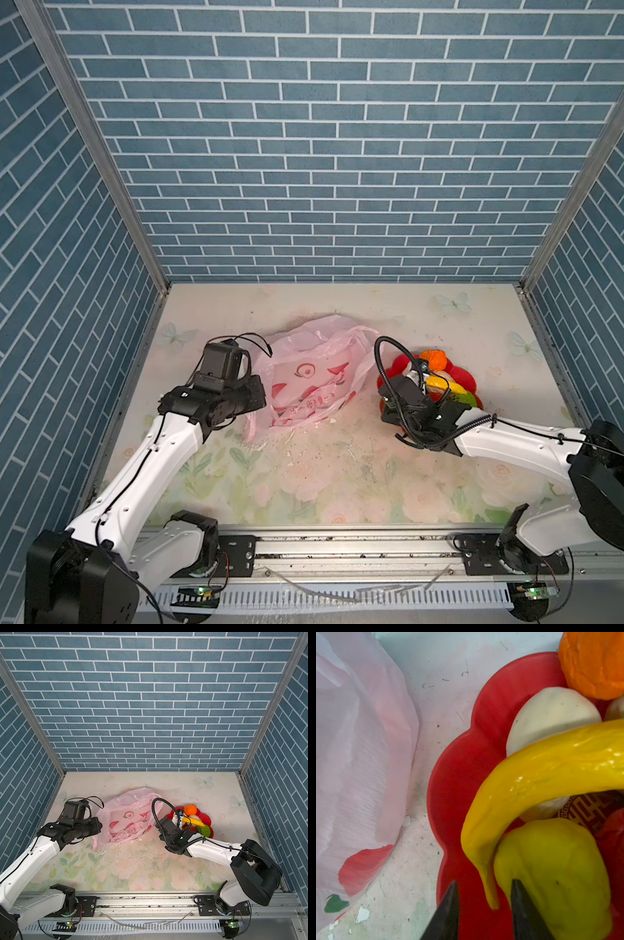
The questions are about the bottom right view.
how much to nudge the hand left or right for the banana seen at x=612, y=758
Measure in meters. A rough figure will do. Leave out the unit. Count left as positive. -0.05
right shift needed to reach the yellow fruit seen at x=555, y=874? yes
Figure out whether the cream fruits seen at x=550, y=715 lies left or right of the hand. right
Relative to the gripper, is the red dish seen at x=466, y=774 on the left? yes
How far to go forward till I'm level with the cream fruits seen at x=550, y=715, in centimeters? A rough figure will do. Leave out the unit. 5
